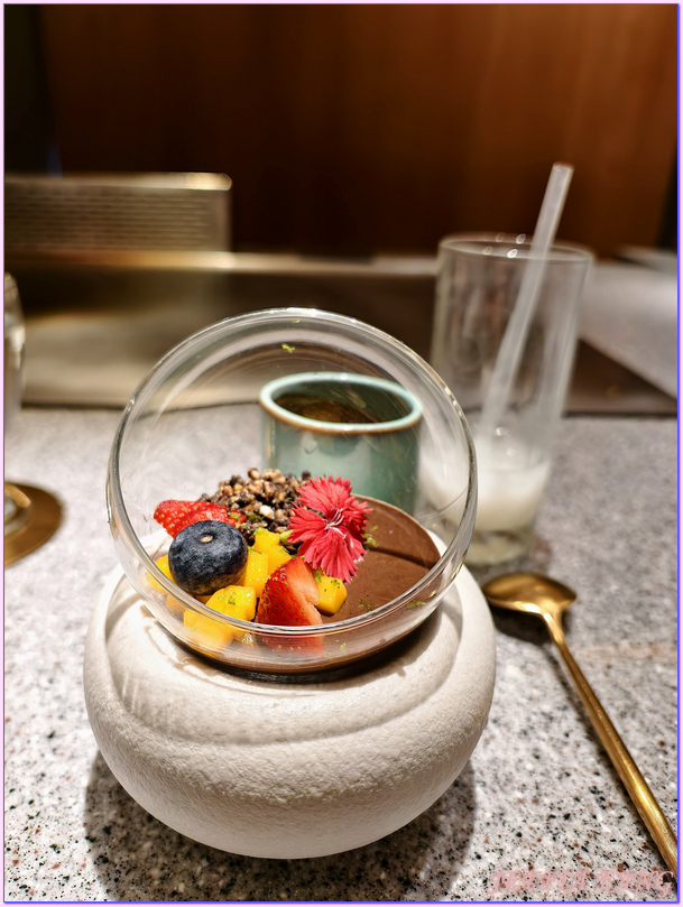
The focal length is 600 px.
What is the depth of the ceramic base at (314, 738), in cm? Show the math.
Edges: (85, 702), (492, 702)
Real size ≈ 13.4 cm
Size in pixels = 492 − 85 = 407 px
Depth = focal length × real size / size in pixels = 600 × 13.4 / 407 = 19.8 cm
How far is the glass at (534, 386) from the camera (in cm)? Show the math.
Edges: (524, 235), (467, 562)
Real size ≈ 15.3 cm
Size in pixels = √((524 − 467)² + (562 − 235)²) = 332 px
Depth = focal length × real size / size in pixels = 600 × 15.3 / 332 = 27.7 cm
